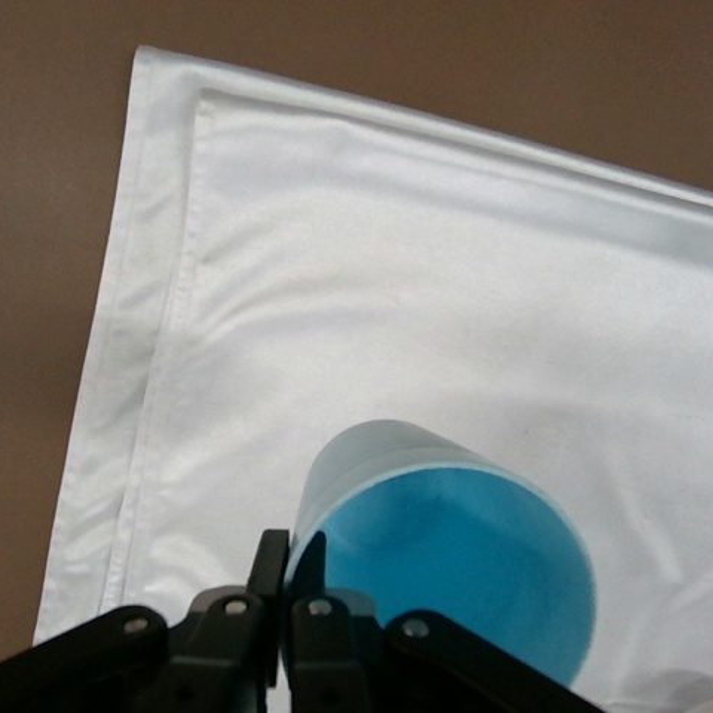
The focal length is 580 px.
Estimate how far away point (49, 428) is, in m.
0.367
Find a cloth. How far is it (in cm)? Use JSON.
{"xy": [331, 260], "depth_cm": 35.3}
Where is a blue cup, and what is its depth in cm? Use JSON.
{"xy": [431, 528], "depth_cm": 21.1}
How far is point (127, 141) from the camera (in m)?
0.338
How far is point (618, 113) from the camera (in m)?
0.347
